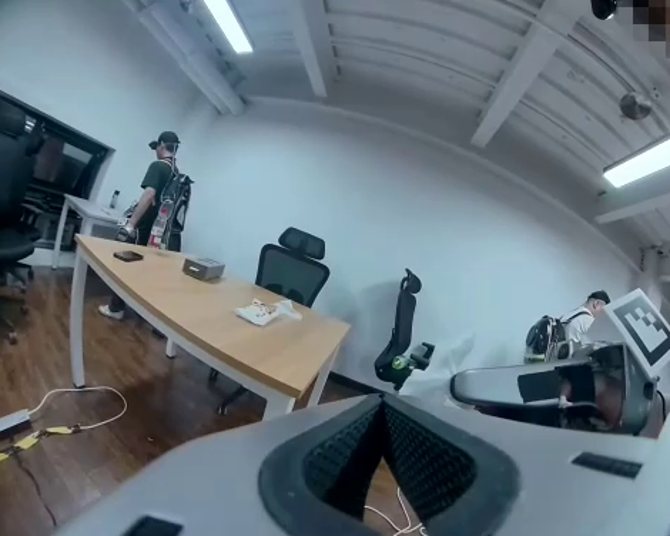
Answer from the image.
Query: Estimate depth: the point at (411, 257). In meters, please. Return JSON.
Result: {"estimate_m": 1.88}
Query: What's the camera depth reading for the point at (348, 302), in meters? Return JSON.
Result: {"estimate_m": 1.95}
Query: Compare the point at (307, 352) with the point at (566, 210): which one is closer to the camera? Return JSON.
Result: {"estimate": "point at (307, 352)"}
Query: For this image, determine the depth of the point at (186, 359). In meters, please. Return JSON.
Result: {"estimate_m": 1.44}
